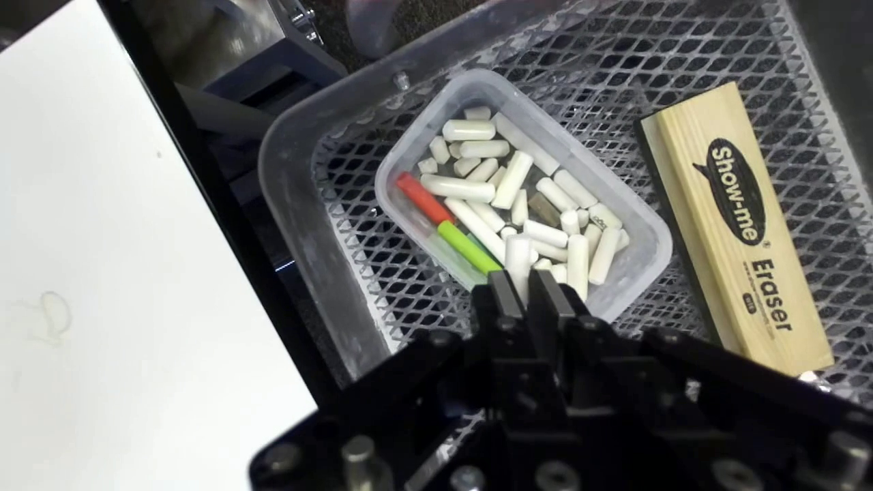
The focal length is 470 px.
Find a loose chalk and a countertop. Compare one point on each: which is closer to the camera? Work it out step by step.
Loose chalk: pixel (469, 130), depth: about 25.9 cm
Countertop: pixel (116, 273), depth: about 22.6 cm
Compare the depths: 22.6 < 25.9
Closer: countertop
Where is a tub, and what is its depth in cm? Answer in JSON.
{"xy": [645, 239], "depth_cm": 24.6}
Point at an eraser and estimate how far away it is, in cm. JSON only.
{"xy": [744, 239], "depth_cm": 23.3}
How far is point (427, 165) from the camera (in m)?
0.273
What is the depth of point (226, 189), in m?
0.229
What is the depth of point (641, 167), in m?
0.272
